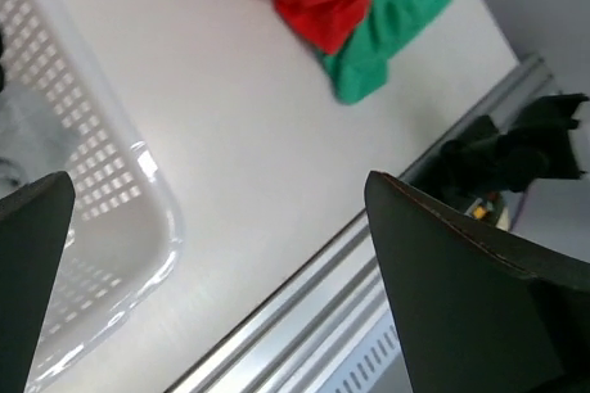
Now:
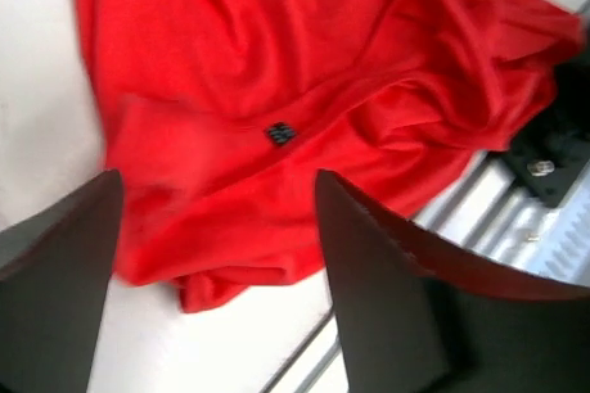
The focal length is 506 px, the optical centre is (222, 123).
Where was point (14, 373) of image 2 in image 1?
on the gripper
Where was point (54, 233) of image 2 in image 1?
on the gripper
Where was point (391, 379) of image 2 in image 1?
on the gripper
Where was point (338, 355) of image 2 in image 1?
[291, 308]
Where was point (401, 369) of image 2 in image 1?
on the gripper
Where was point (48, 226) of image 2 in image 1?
on the gripper
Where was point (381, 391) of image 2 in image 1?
on the gripper
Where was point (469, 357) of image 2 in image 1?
on the gripper
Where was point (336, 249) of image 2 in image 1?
on the gripper
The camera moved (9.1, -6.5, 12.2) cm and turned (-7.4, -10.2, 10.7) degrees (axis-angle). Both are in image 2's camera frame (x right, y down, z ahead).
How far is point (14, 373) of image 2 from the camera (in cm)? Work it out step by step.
In image 1: it moves with the camera, so can't triangulate
Depth by eye: about 7.5 cm
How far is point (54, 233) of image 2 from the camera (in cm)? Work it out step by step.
In image 1: it moves with the camera, so can't triangulate
Depth by eye: about 9.6 cm
